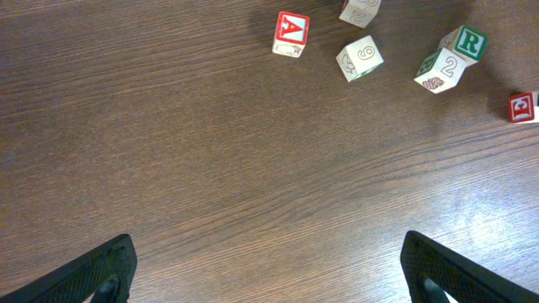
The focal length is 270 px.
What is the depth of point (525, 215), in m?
0.30
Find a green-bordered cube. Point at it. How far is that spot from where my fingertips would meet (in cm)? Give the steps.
Where the fingertips would meet: at (267, 248), depth ≈ 9.5 cm
Green-bordered cube: at (465, 41), depth ≈ 27.7 cm
Forward = object depth - fingertip depth = 27.7 - 9.5 = 18.2 cm
Right of the fingertips ≈ 20.0 cm
Down from the fingertips ≈ -14.7 cm
Total distance = √(forward² + right² + down²) = √(18.2² + 20.0² + (-14.7)²) = 30.8 cm
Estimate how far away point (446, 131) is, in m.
0.30
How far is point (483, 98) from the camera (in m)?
0.31
